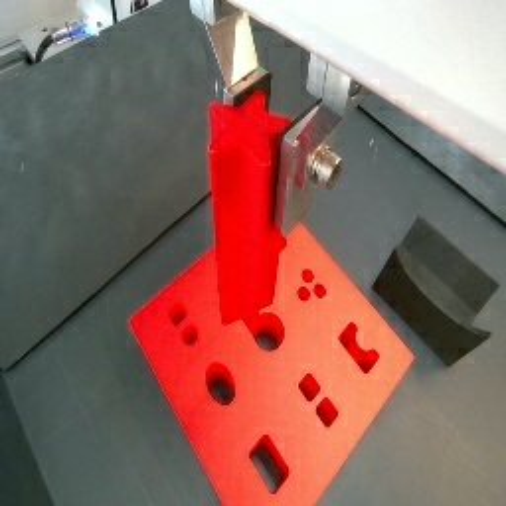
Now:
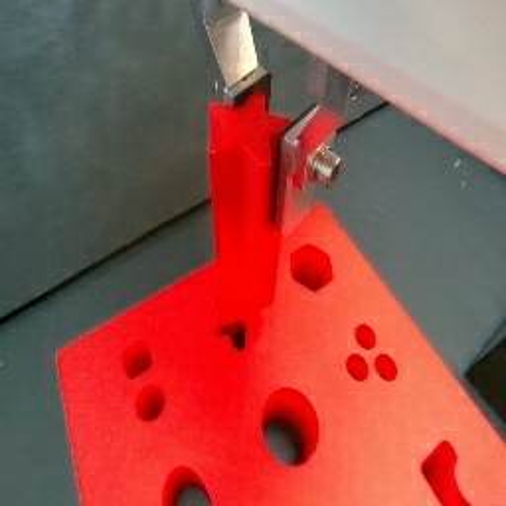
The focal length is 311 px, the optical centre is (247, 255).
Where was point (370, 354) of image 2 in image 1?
[310, 285]
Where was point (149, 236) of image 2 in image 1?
[160, 236]
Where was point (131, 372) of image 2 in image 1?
[175, 321]
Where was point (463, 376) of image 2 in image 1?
[370, 288]
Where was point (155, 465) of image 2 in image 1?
[199, 365]
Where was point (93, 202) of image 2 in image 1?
[123, 221]
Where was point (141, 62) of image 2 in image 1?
[143, 117]
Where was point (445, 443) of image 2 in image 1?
[351, 323]
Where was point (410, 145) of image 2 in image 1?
[337, 132]
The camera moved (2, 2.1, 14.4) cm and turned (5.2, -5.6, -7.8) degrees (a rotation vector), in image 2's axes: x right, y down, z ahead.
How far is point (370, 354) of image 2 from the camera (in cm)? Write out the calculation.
Match in image 1: (310, 285)
Lens distortion: small, but non-square pixels can throw off triangulation
Depth by eye ~ 21.1 cm
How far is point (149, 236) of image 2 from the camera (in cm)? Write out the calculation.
Match in image 1: (160, 236)
Lens distortion: small
Corrected for the turn = (160, 236) rotated by (-5.2, 5.6, 7.8) degrees = (194, 255)
Disparity in x = 194 - 149 = 45 px
Pixels from centre = 194 - 247 = -53 px
Depth = (focal length * move right - pixels from centre * move ahead) / disparity = (311 * 2 - (-53) * 14.4) / 45 = (622 - (-763.2)) / 45 = 1385.2 / 45 = 30.8 cm
